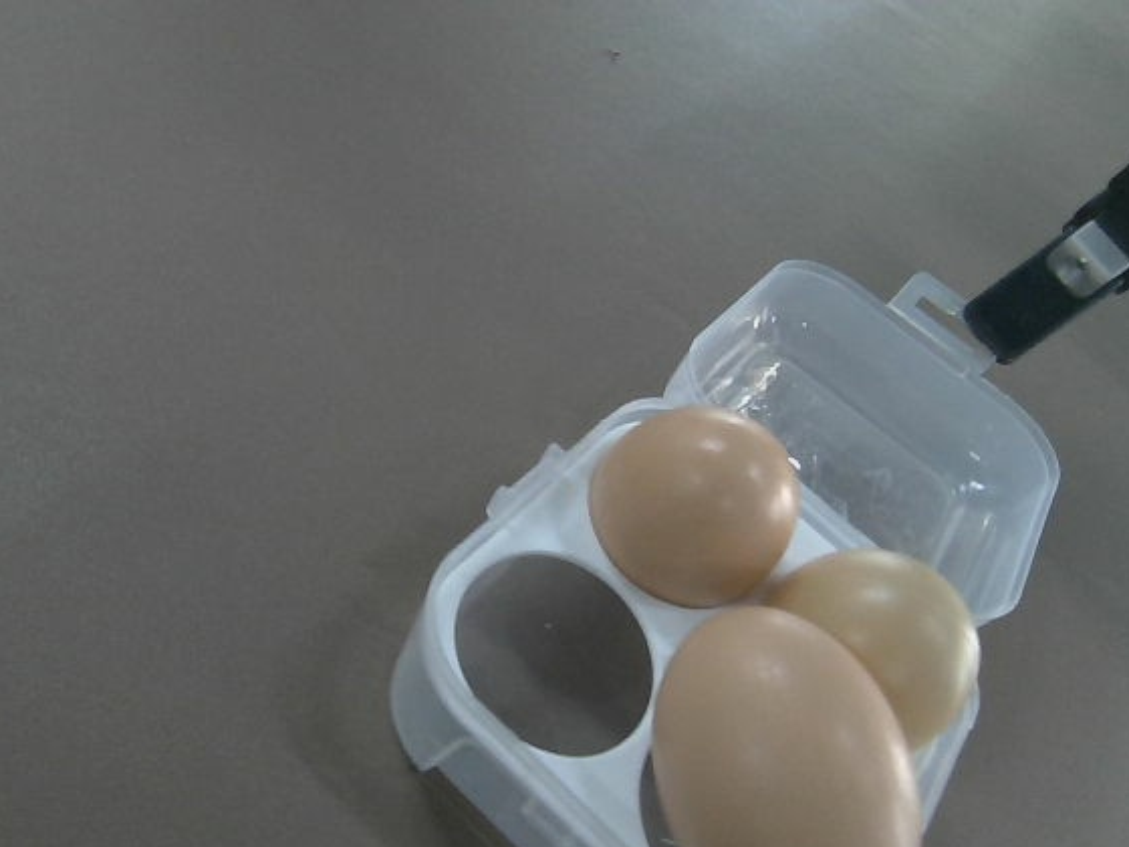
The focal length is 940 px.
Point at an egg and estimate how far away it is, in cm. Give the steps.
Position in the image: (789, 801)
Opposite edges: (675, 838), (897, 727)
Size in pixels = √((897 - 675)² + (838 - 727)²) = 248 px
Real size ≈ 4.1 cm
Distance from the camera = focal length · real size / size in pixels = 940 · 4.1 / 248 = 15.5 cm
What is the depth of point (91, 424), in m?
0.208
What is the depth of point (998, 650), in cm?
26.4
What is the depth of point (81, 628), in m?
0.183
